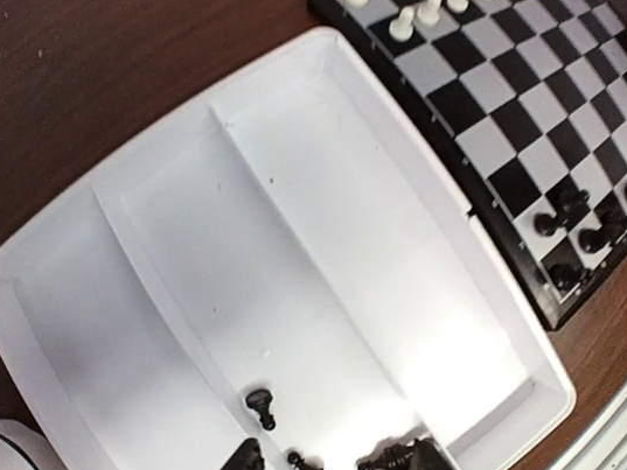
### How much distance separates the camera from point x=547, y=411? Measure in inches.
Around 7.6 in.

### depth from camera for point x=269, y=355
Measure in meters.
Around 0.217 m.

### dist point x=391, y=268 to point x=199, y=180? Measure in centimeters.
Around 12.7 cm.

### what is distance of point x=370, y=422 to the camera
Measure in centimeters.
Around 21.3 cm.

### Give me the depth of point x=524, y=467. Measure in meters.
Around 0.215 m.

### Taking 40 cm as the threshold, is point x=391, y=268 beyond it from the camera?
No.

